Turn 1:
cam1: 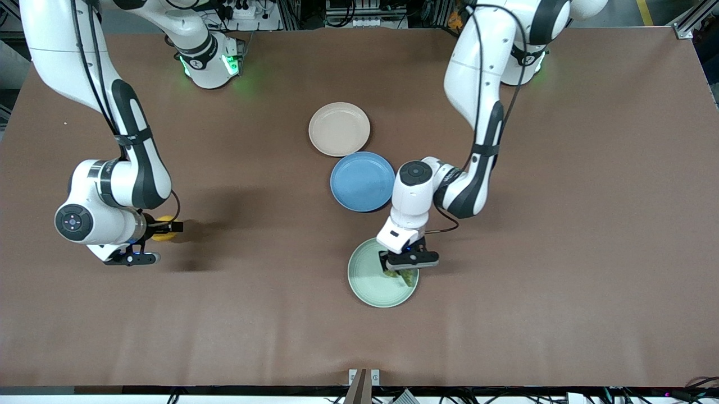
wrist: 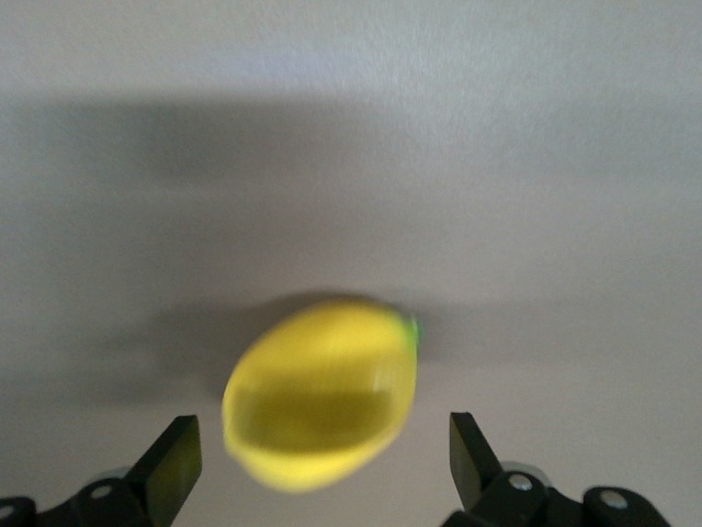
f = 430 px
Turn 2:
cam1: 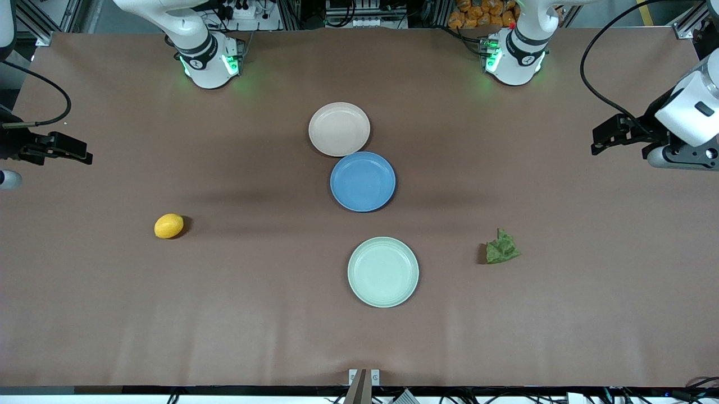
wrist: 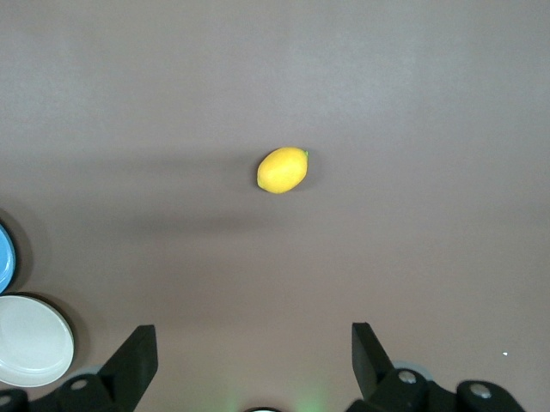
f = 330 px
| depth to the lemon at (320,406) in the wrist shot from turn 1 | 17cm. |
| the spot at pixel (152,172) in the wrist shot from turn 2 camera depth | 56cm. |
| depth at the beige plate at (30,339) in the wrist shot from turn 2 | 62cm. |
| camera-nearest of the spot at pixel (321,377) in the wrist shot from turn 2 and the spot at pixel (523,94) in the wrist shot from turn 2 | The spot at pixel (523,94) in the wrist shot from turn 2. |
